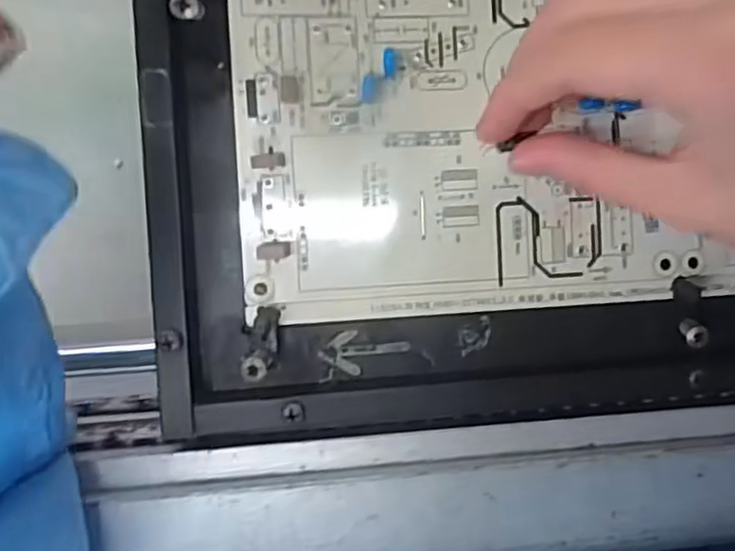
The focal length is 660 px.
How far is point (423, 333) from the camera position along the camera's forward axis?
0.221 m

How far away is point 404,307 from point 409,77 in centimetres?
7.5

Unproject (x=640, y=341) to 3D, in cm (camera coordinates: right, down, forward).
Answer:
(9.4, 2.3, 21.5)

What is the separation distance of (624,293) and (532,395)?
0.156 ft

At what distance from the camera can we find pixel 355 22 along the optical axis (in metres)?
0.206

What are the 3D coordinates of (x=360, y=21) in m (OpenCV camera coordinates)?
(-0.001, -0.081, 0.205)

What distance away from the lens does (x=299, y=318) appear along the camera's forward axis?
22.3 centimetres

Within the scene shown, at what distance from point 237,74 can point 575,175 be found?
0.359 feet

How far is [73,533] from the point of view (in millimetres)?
214

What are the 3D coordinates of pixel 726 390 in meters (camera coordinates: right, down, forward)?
(0.126, 0.041, 0.218)

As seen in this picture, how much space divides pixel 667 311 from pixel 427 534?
4.12 inches

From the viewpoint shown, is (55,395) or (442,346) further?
(442,346)

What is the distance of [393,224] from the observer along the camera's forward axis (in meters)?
0.216

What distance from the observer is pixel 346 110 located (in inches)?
8.32

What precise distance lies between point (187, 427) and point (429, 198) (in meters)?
0.099

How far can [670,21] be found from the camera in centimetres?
13.1

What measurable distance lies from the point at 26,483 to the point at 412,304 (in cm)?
11.3

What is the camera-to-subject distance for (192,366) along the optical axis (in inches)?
8.65

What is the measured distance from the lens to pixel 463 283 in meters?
0.217

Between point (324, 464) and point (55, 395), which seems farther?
point (324, 464)
